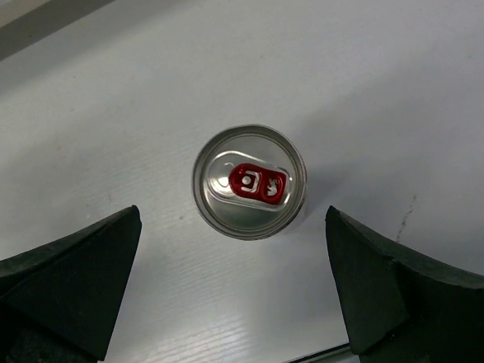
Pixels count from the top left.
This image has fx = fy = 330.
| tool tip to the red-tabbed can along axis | 13 millimeters |
